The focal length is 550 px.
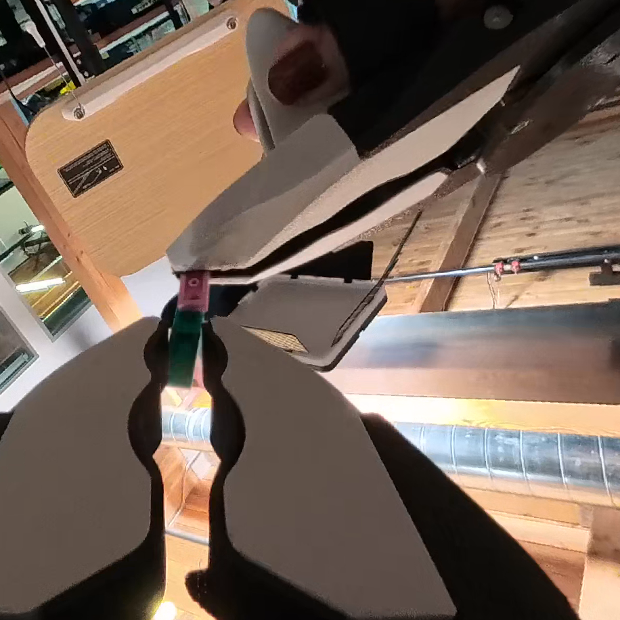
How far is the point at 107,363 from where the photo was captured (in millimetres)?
101

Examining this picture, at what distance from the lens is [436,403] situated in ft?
9.427

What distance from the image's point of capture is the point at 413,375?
2.914m

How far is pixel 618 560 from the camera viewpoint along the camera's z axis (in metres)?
2.230

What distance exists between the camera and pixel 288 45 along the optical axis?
0.475 ft

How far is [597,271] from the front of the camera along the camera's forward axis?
12.781 feet

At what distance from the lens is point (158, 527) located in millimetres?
70

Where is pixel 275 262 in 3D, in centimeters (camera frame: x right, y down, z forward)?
(-1.3, -1.3, 16.4)

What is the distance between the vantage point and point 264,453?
0.086 meters

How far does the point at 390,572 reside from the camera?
0.070 metres
